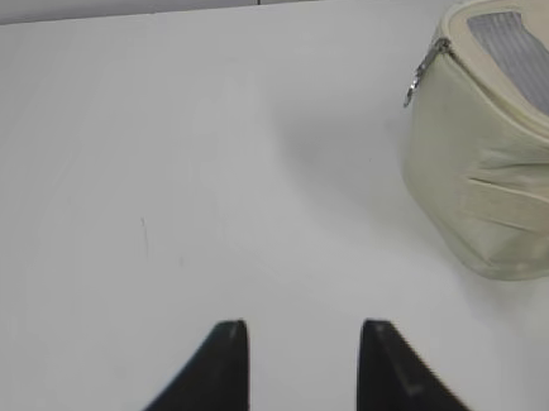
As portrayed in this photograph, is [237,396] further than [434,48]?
No

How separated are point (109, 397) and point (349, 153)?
271mm

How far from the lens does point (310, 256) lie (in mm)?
451

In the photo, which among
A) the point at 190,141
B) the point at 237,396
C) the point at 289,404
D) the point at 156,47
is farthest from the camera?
the point at 156,47

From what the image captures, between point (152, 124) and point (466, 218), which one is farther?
point (152, 124)

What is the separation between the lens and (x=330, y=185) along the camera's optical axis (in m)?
0.501

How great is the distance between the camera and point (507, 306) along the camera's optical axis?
1.381 feet

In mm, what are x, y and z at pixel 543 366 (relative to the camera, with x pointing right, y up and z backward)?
(169, -101, -391)

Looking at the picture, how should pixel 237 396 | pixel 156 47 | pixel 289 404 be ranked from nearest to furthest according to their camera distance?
pixel 237 396
pixel 289 404
pixel 156 47

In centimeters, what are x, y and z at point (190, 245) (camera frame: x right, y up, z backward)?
(-6.2, -3.0, -45.9)

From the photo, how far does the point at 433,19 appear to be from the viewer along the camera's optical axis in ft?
2.208

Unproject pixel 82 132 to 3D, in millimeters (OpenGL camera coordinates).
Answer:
(-167, 64, -548)

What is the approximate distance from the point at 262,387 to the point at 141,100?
1.011 ft

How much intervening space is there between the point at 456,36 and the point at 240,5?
0.368 meters

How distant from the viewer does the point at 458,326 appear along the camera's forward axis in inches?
16.17

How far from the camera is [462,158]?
15.67 inches

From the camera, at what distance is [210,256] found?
17.80 inches

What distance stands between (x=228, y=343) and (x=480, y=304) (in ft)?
1.159

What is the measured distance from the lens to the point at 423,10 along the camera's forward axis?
2.249 ft

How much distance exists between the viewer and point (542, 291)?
0.429 meters

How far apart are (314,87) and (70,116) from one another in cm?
22.5

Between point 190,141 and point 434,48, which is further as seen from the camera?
point 190,141

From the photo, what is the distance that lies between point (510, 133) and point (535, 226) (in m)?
0.074
